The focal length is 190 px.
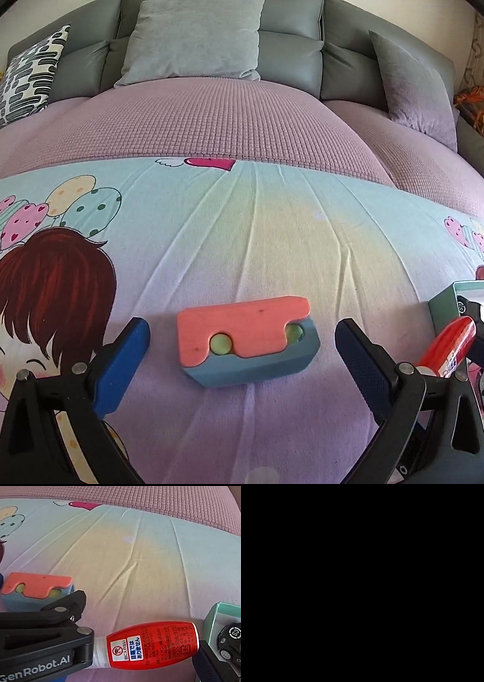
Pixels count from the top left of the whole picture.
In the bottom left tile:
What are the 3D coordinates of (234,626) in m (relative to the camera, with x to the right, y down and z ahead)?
(0.095, 0.035, 0.137)

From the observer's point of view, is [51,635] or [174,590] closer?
[51,635]

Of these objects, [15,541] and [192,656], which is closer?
[192,656]

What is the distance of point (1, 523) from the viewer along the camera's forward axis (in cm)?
25.5

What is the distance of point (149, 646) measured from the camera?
0.10 meters

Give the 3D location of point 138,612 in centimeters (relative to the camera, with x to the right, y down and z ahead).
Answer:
(1.6, 2.4, 16.7)

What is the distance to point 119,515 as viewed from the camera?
0.26 metres

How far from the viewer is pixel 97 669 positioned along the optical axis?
0.14 m

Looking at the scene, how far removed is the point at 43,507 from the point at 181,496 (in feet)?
0.81

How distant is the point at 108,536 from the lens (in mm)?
228

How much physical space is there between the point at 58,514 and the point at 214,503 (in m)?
0.29

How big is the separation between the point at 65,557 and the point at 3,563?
0.268 ft

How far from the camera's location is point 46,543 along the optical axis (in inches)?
8.69

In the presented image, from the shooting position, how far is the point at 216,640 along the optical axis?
0.14 meters

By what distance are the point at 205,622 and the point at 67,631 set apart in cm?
11.9

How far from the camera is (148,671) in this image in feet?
0.45

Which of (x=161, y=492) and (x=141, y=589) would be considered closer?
(x=141, y=589)
